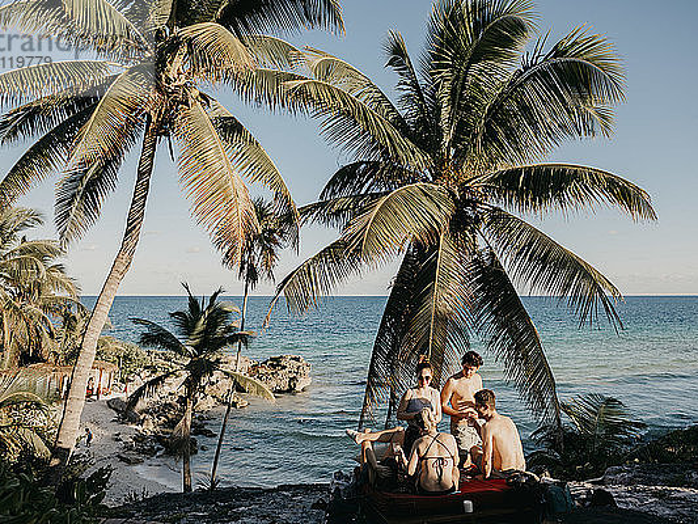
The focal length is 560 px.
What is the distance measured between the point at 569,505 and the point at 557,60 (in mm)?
7254

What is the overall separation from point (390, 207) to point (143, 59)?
492 cm

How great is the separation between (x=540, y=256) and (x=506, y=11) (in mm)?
4725

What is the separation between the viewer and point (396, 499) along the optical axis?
5.75 meters

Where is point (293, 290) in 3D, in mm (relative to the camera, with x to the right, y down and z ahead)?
(-955, 490, 9675)

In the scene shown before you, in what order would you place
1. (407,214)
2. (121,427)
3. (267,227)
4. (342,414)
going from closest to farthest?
1. (407,214)
2. (267,227)
3. (121,427)
4. (342,414)

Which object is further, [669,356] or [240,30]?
[669,356]

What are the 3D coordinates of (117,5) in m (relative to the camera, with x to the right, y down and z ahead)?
(-3.90, -4.31, 9.37)

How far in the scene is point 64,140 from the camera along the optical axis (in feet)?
33.3

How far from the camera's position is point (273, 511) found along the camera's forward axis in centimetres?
1068

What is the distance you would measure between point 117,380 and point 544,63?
3534 cm

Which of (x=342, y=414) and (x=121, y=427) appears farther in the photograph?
(x=342, y=414)

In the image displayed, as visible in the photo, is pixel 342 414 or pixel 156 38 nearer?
pixel 156 38

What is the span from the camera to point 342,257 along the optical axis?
32.6 feet

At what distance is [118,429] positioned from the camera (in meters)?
25.9

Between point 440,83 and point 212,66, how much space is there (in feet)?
15.0

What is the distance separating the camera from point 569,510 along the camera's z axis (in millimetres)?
6038

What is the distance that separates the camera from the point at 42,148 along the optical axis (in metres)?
10.1

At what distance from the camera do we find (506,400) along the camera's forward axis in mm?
33840

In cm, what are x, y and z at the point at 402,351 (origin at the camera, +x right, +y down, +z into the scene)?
(102, 170, 1051)

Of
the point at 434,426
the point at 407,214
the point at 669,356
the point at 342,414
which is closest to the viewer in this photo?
the point at 434,426

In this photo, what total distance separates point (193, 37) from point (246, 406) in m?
28.8

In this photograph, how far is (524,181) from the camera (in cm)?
981
